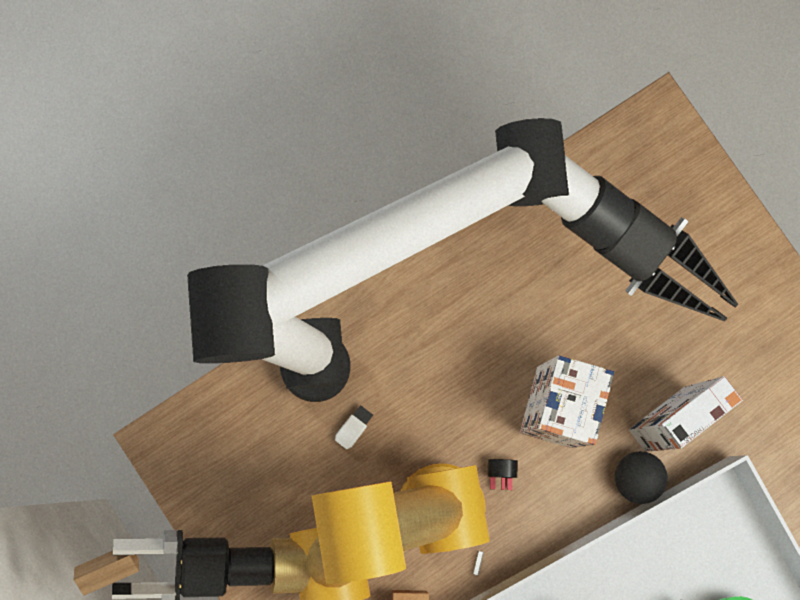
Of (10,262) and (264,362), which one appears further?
(10,262)

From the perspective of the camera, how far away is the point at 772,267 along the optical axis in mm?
1683

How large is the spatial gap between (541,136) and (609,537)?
1.998 feet

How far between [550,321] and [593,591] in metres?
0.351

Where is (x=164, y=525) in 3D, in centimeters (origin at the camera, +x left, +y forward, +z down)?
(45.8, 244.9, 43.9)

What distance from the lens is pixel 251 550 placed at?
1.499m

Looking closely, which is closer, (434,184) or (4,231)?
(434,184)

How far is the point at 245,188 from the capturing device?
2552 mm

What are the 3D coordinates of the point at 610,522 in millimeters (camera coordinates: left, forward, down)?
(-271, 1619, 286)

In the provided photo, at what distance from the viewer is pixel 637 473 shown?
157.1 centimetres

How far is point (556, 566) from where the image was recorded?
161.0 centimetres

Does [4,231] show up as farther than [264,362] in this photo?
Yes

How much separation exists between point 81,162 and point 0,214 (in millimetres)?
190

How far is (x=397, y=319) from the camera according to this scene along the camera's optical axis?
1.647 metres

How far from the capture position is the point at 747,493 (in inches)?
64.27

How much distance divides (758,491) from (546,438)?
10.82 inches

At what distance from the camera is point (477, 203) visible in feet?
3.940
